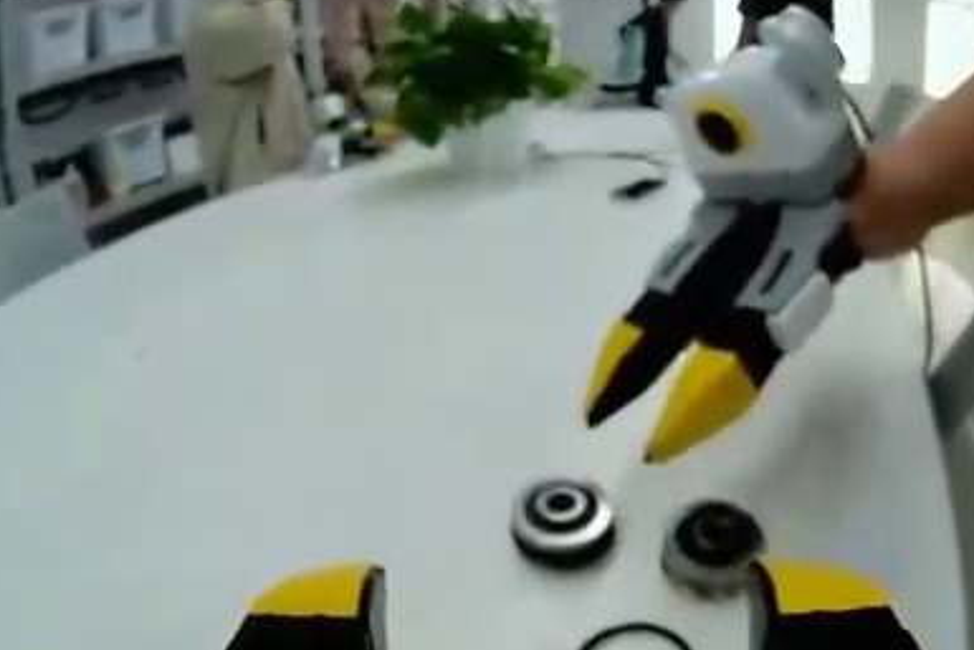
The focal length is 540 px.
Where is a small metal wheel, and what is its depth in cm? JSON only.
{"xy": [560, 514], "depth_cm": 20.7}
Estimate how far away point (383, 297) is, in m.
0.453
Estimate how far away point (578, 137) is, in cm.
119.6
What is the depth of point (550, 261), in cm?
50.7
